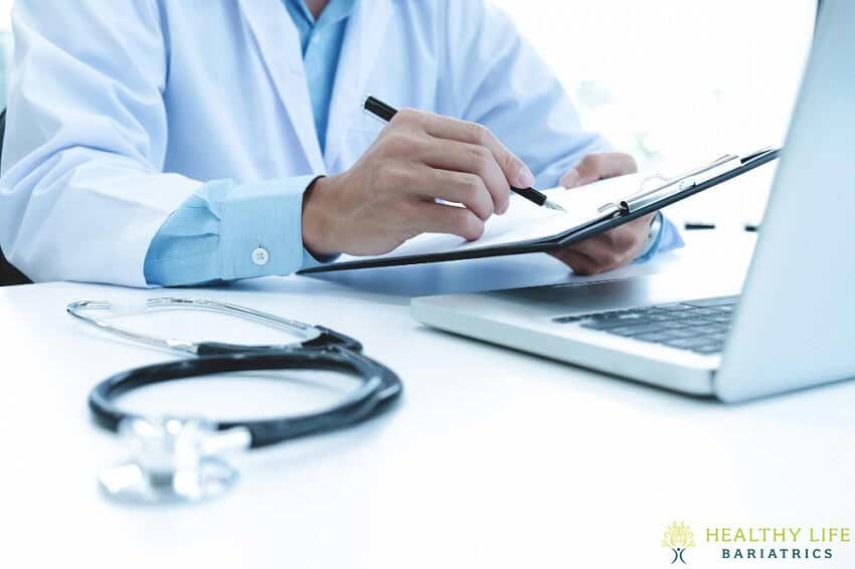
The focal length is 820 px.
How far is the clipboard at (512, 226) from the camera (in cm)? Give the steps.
Edge pixels: (306, 268), (728, 180)
Actual size ≈ 30.2 cm
Size in pixels = √((728 − 306)² + (268 − 180)²) = 431 px
Distance = focal length × actual size / size in pixels = 820 × 30.2 / 431 = 57.5 cm
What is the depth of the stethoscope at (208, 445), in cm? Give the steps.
Edge pixels: (89, 403), (402, 388)
Actual size ≈ 11.6 cm
Size in pixels = √((402 − 89)² + (403 − 388)²) = 313 px
Distance = focal length × actual size / size in pixels = 820 × 11.6 / 313 = 30.4 cm
